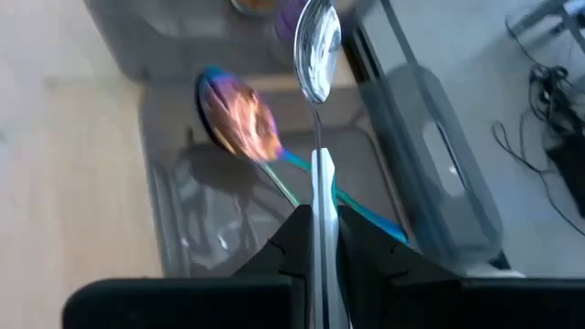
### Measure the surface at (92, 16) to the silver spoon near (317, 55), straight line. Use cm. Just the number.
20.9

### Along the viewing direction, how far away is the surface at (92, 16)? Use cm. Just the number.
22.6

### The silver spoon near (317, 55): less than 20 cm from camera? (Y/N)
Y

